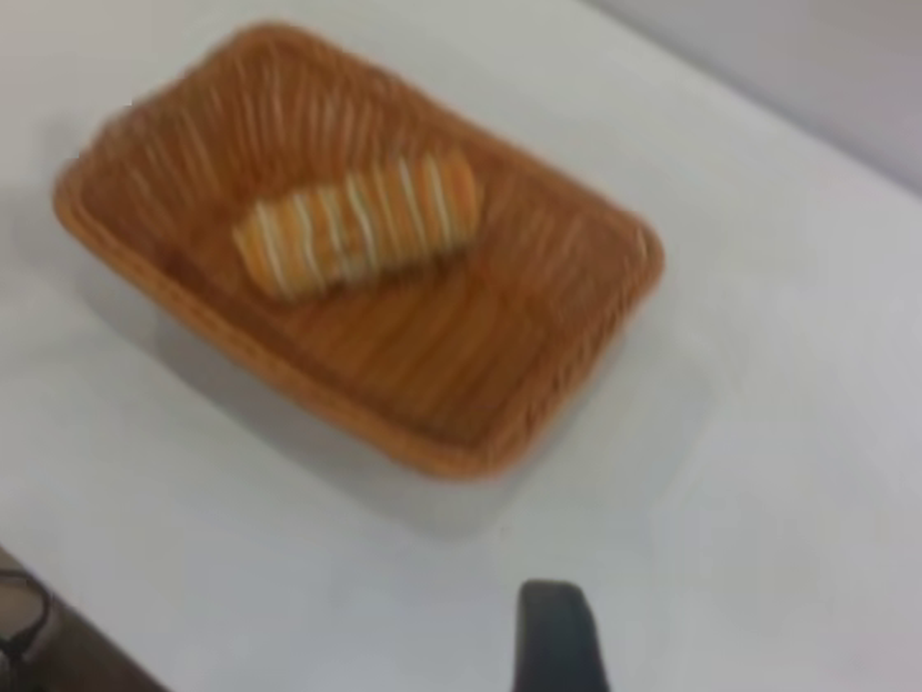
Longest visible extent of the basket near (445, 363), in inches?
approximately 11.5 inches
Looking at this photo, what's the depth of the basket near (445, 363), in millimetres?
approximately 589 millimetres
